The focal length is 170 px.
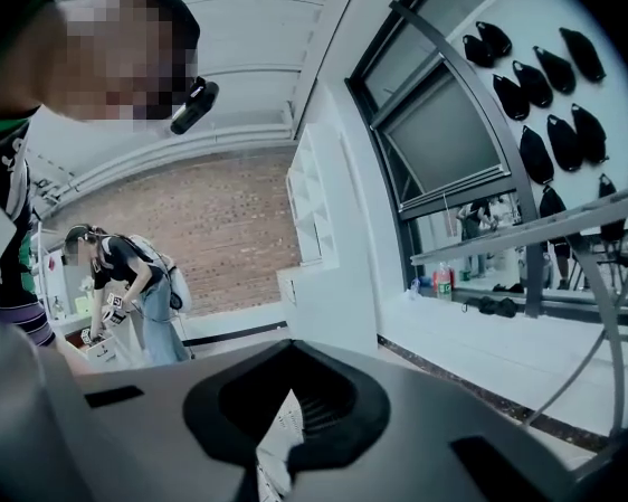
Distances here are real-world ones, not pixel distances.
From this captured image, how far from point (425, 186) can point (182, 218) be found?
2.71 m

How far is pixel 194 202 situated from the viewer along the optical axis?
186.8 cm

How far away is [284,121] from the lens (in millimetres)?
1968

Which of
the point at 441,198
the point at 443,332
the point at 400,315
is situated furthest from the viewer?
the point at 400,315

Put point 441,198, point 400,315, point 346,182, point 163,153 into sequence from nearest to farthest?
point 441,198, point 400,315, point 346,182, point 163,153

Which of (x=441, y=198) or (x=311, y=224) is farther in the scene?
(x=311, y=224)

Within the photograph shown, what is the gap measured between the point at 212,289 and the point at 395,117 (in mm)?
2639

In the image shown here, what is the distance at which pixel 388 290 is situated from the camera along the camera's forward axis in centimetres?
129.3

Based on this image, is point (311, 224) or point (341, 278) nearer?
point (341, 278)

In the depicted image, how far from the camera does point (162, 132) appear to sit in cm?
145.0

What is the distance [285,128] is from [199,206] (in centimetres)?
151.4

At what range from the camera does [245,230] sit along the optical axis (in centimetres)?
207.1

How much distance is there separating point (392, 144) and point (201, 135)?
210.4 centimetres

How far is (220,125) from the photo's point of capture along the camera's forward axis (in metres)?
1.86

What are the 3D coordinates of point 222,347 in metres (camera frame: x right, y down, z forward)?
(-1.053, 1.139, 1.646)

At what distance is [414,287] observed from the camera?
1267mm

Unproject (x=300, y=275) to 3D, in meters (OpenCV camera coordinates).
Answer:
(-0.095, 0.169, 1.147)

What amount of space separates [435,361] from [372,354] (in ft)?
1.70

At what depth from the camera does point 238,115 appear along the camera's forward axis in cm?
182.6

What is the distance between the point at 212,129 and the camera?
1.60 metres

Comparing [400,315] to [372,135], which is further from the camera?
[372,135]

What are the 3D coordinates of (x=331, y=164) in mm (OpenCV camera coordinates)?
(141, -656, 1223)

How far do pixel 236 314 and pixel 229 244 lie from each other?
3.016 ft
